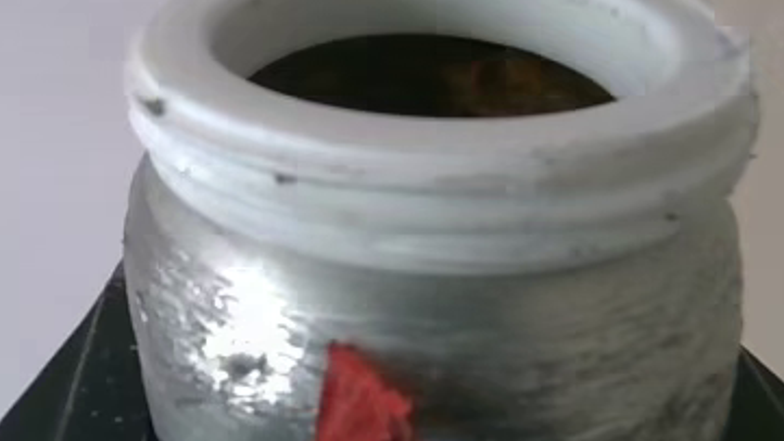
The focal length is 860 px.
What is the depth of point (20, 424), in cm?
6.5
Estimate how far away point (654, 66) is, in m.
0.061
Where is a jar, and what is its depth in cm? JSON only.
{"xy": [537, 270], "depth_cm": 5.2}
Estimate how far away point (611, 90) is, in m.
0.065
